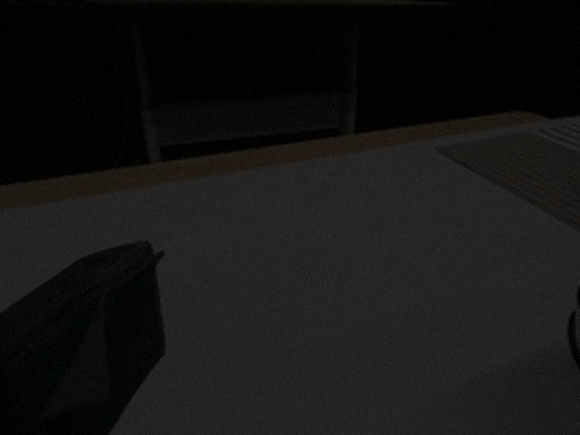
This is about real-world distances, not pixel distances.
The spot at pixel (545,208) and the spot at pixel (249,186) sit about 260 millimetres from each other.
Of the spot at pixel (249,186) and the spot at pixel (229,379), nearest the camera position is the spot at pixel (229,379).
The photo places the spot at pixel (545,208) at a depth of 401 millimetres.
